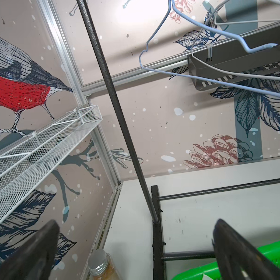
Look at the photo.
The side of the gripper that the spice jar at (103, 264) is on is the left.
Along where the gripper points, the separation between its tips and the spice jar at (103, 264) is 118mm.
